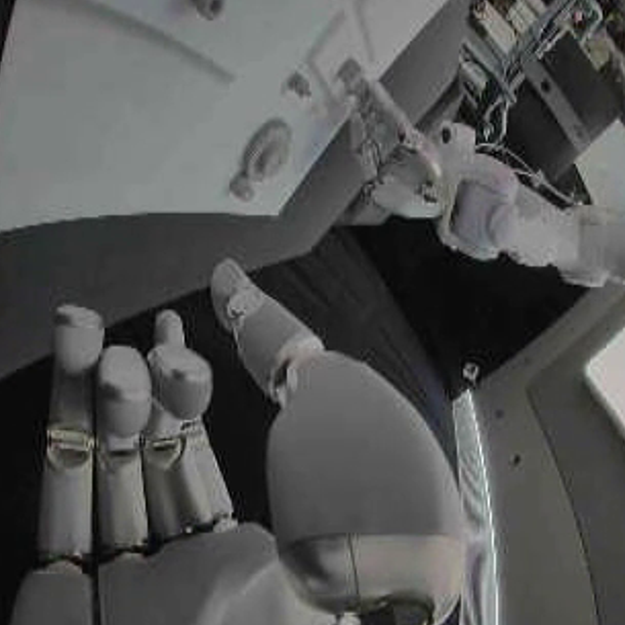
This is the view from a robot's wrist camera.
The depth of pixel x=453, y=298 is 476 cm.
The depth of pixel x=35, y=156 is 9 cm.
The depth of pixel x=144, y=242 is 24 cm.
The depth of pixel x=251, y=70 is 18 cm.
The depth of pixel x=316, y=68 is 23 cm.
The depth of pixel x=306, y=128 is 30 cm.
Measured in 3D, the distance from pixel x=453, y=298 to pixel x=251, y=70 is 525 cm.
